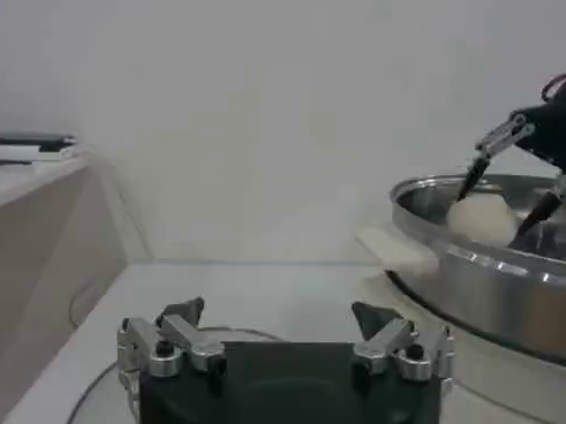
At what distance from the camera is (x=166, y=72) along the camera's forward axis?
0.640 metres

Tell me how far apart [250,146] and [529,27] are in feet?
1.587

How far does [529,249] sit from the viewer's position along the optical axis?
0.461 m

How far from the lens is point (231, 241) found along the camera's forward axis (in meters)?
0.730

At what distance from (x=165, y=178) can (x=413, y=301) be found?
0.503 metres

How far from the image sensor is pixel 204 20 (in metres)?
0.617

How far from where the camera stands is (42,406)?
39.2 cm

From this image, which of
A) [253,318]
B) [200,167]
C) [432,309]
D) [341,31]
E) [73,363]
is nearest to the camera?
[432,309]

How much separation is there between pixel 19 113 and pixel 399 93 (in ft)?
2.206

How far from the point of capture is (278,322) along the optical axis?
0.558m

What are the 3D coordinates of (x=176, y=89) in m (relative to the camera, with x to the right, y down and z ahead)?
(-0.184, -0.213, 0.649)

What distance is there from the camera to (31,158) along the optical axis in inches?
23.23

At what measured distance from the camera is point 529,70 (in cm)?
64.1

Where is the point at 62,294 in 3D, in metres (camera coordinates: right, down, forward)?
(-0.461, 0.172, 0.765)

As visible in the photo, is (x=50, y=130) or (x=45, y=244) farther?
(x=45, y=244)

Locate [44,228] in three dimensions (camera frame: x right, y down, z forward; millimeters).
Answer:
(-471, 33, 720)

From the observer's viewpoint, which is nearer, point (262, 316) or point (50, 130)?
point (262, 316)

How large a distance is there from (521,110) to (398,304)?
24.3 cm

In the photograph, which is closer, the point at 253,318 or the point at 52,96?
the point at 253,318

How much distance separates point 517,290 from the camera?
26.9 centimetres

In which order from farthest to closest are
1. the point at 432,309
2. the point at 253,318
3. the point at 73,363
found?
the point at 253,318 > the point at 73,363 > the point at 432,309

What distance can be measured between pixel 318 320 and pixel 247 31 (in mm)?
475

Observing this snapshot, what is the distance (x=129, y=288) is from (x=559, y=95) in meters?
0.643
